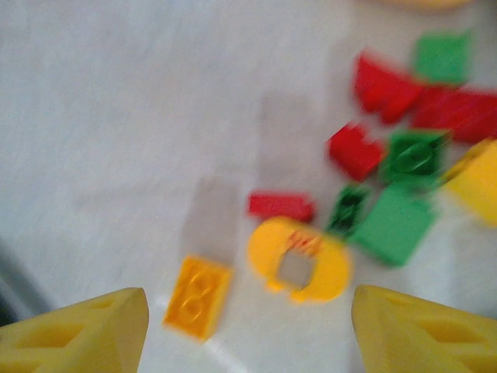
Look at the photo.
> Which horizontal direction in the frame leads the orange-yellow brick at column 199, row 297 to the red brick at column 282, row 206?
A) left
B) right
B
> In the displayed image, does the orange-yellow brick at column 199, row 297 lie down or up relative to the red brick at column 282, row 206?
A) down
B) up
A
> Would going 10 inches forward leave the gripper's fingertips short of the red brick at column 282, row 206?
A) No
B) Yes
A
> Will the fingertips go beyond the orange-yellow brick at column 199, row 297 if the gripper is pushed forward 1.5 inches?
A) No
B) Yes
A
